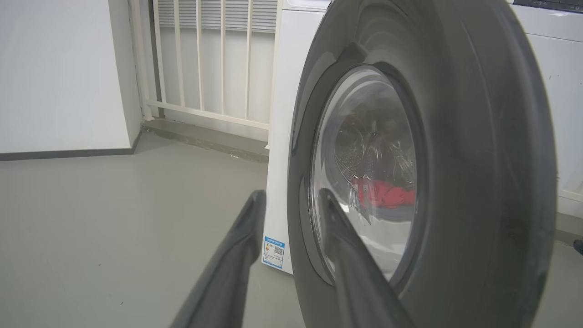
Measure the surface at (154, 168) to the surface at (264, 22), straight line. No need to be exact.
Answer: Around 1.06 metres.
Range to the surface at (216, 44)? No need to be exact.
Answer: Around 1.36 metres.
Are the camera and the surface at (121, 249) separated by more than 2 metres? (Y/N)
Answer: N.
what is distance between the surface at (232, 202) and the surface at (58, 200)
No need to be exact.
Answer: Around 0.80 metres.
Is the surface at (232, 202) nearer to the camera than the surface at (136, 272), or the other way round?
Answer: The surface at (136, 272).
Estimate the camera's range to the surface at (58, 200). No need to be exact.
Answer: Around 0.96 metres.
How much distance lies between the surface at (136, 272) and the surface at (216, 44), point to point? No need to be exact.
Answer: Around 1.33 metres.
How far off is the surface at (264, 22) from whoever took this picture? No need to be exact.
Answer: Around 1.21 metres.
